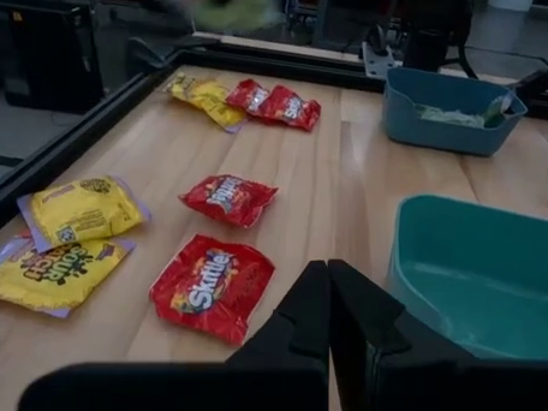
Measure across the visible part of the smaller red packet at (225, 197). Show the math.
Actual span ~ 5.8 cm
Edge pixels: (193, 188), (263, 209)
Span in the image = sqrt((263 - 193)**2 + (209 - 188)**2) = 73 px
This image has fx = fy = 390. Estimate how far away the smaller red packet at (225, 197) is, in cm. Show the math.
Distance = focal length * actual span / span in the image = 390 * 5.8 / 73 = 31.0 cm
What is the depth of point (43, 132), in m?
1.966
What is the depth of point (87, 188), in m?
0.307
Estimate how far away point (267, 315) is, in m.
0.249
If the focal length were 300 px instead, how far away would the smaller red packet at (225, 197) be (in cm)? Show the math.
Distance = focal length * actual span / span in the image = 300 * 5.8 / 73 = 23.8 cm
